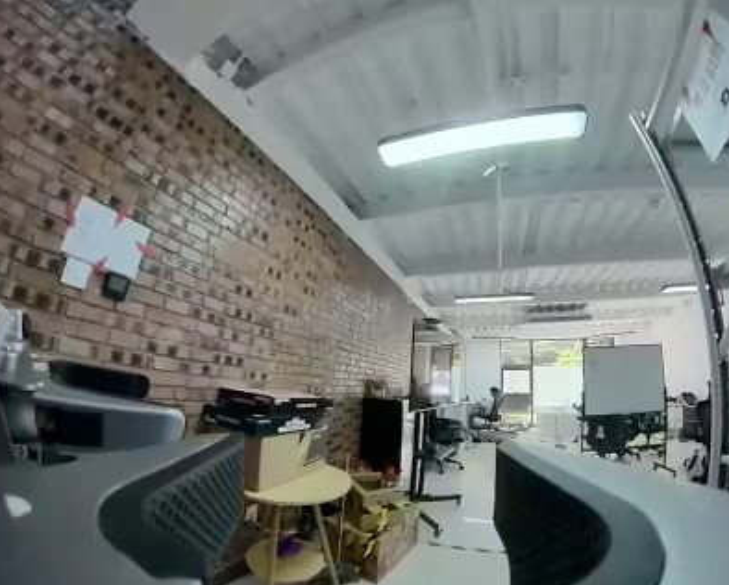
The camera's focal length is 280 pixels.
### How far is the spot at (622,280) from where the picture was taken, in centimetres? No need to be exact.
341 cm

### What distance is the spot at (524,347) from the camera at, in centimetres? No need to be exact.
395 cm

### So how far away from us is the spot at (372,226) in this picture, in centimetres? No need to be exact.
303 cm

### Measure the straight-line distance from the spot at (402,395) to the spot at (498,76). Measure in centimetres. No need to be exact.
292 cm

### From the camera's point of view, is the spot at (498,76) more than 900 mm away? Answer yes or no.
Yes

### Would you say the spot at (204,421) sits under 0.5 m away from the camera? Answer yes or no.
No

